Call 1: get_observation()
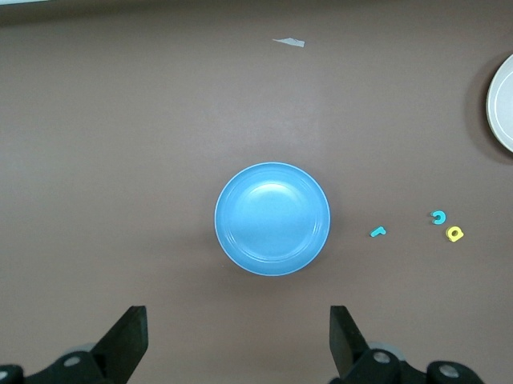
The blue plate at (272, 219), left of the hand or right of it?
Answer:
right
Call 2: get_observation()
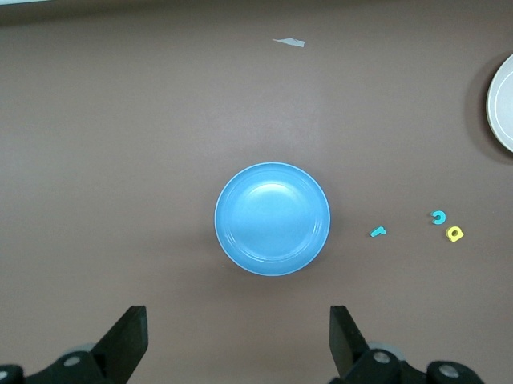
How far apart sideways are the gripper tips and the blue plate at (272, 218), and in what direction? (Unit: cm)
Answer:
3.4 to the right
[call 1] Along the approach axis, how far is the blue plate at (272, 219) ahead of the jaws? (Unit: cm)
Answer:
38.3
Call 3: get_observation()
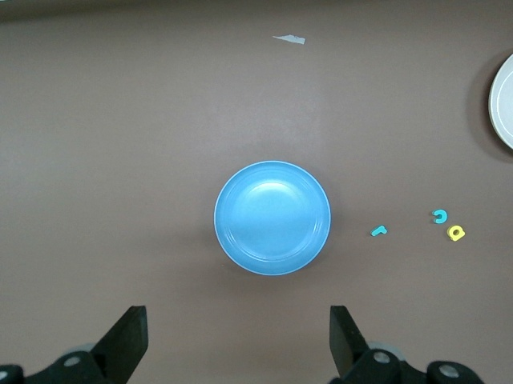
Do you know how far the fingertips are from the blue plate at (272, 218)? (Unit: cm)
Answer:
38.0
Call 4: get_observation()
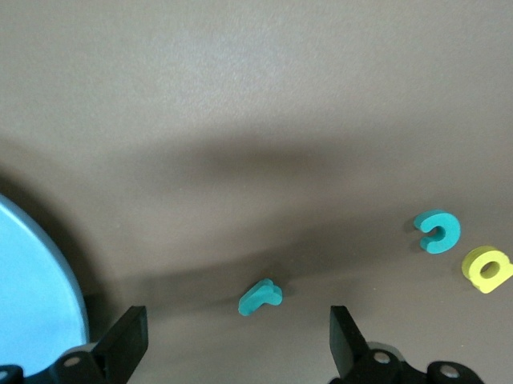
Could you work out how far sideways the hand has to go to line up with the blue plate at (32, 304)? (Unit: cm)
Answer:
12.0 to the left
